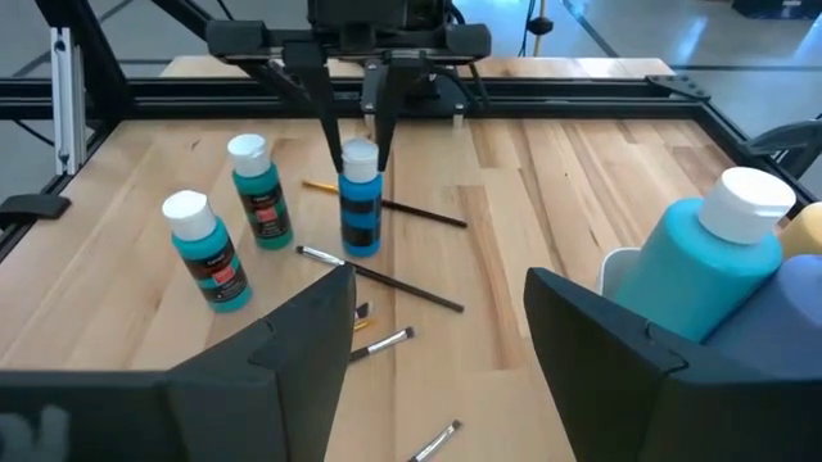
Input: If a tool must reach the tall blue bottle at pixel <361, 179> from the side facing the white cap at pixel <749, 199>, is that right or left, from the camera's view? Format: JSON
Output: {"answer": "right"}
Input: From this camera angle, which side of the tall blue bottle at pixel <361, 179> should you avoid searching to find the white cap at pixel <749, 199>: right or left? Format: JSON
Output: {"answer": "left"}
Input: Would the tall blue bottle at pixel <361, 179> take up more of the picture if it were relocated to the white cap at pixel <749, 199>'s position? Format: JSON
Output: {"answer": "yes"}
